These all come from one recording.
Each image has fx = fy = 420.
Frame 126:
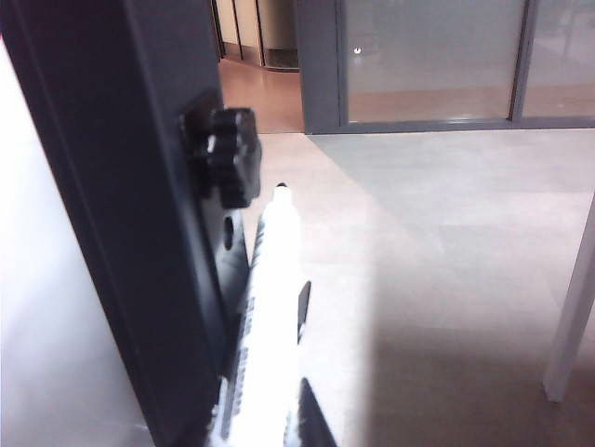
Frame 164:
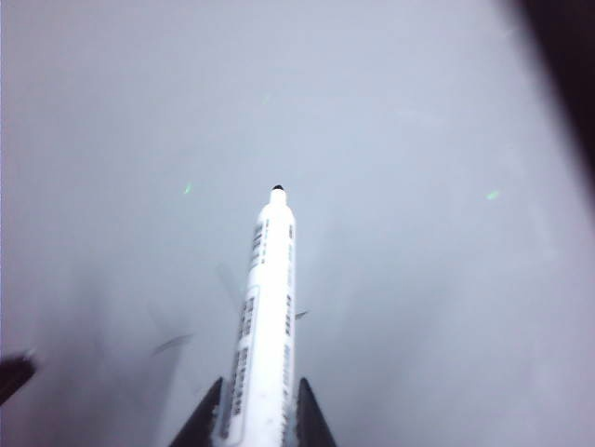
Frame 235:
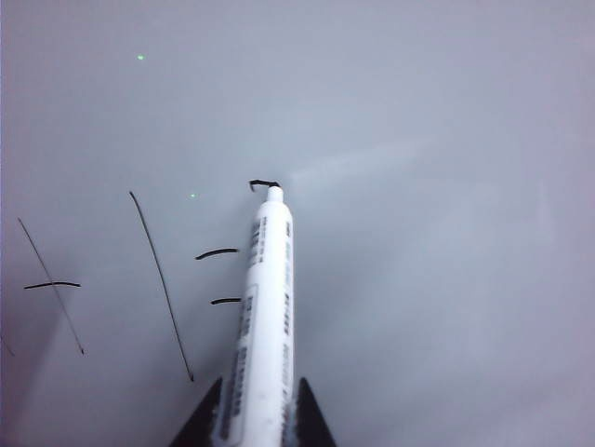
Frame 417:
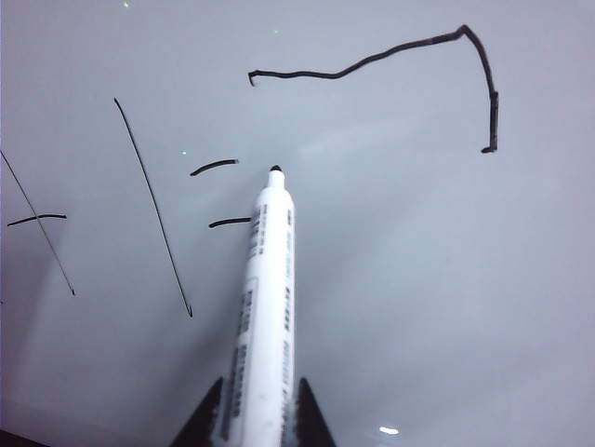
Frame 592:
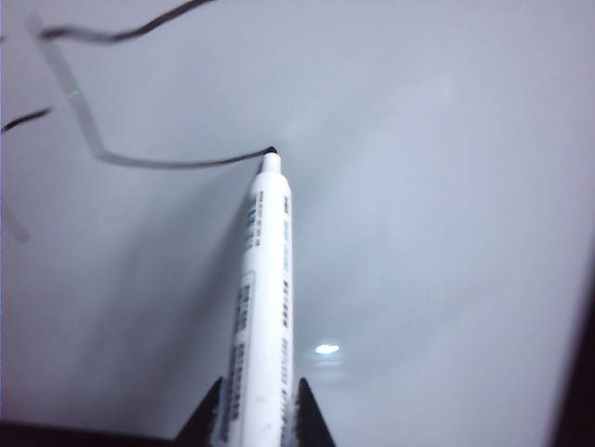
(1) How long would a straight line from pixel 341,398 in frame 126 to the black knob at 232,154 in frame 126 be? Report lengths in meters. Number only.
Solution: 1.09
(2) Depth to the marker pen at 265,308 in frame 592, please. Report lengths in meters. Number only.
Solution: 0.10
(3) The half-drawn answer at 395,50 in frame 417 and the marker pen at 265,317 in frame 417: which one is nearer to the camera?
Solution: marker pen
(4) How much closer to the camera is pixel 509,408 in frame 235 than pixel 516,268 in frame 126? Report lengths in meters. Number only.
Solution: 1.30
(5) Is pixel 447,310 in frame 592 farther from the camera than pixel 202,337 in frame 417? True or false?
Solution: false
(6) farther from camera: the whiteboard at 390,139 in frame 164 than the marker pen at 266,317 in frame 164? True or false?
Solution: true
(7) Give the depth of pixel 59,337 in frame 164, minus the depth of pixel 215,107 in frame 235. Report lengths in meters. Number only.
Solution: 0.32
